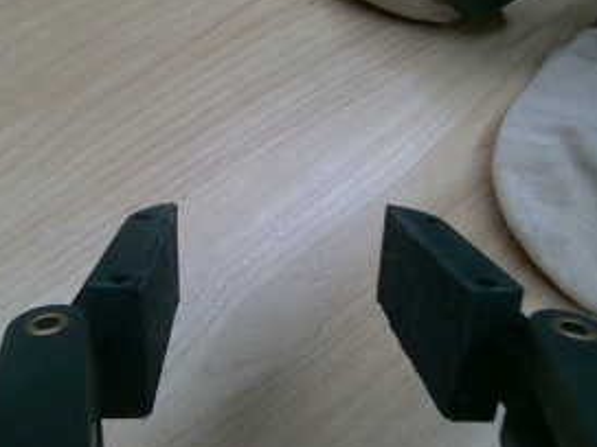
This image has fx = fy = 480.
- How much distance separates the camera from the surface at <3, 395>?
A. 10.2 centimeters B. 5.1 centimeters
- B. 5.1 centimeters
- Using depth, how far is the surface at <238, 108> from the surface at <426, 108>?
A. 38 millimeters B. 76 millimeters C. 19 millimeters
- B. 76 millimeters
